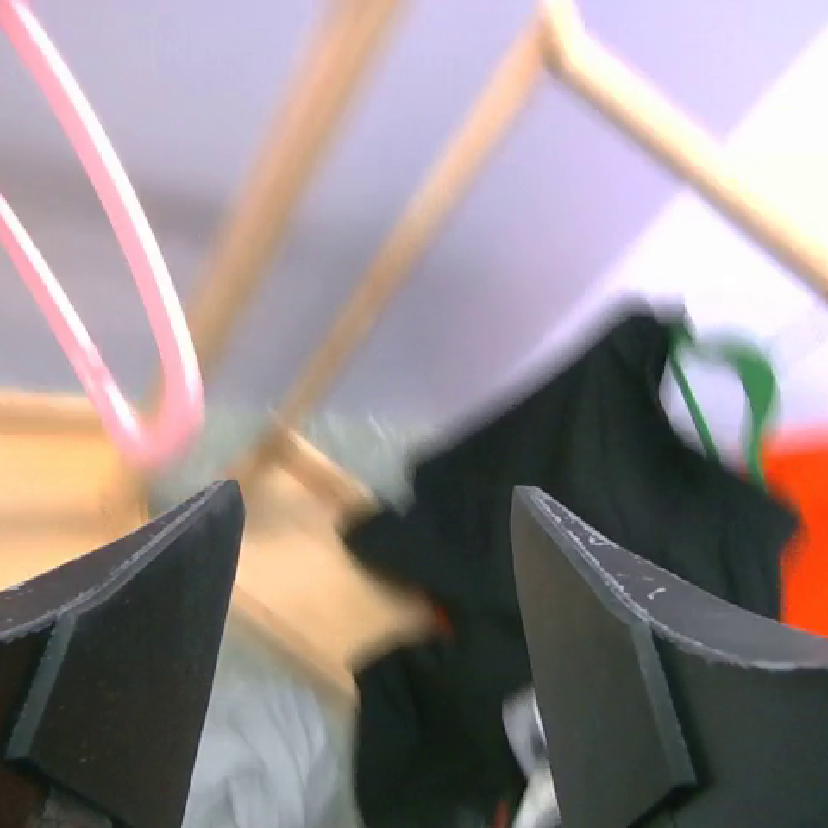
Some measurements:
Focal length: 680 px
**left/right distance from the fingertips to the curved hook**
Left by 105 mm.

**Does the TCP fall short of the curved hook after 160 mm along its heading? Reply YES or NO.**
NO.

